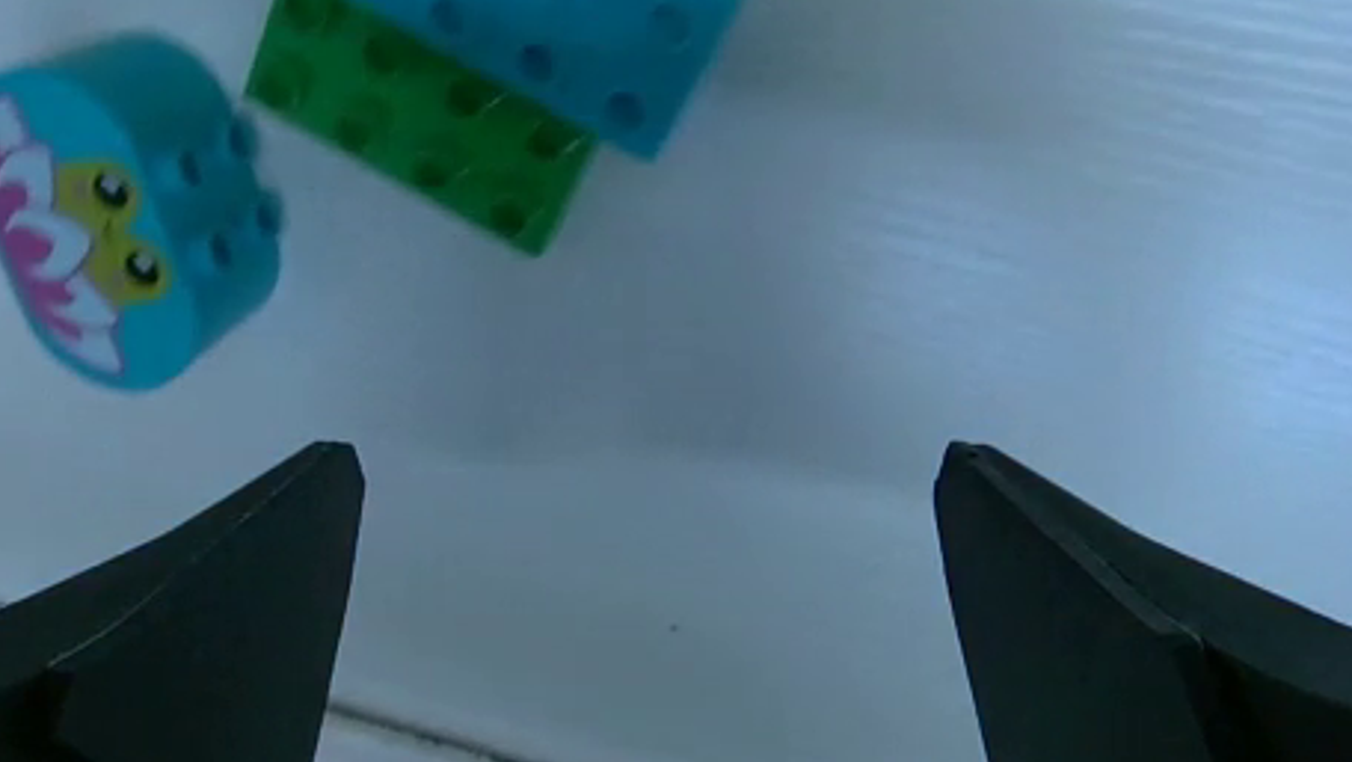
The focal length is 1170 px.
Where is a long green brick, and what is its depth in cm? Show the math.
Pixel: (333, 72)
Edge pixels: (271, 12), (571, 192)
Apparent span = sqrt((571 - 271)^2 + (192 - 12)^2) = 350 px
Actual span ≈ 6.1 cm
Distance from the camera = focal length * actual span / apparent span = 1170 * 6.1 / 350 = 20.4 cm
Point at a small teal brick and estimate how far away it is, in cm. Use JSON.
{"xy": [570, 1], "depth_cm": 18.3}
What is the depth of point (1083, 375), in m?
0.212
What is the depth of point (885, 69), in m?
0.197
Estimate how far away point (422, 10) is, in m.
0.190
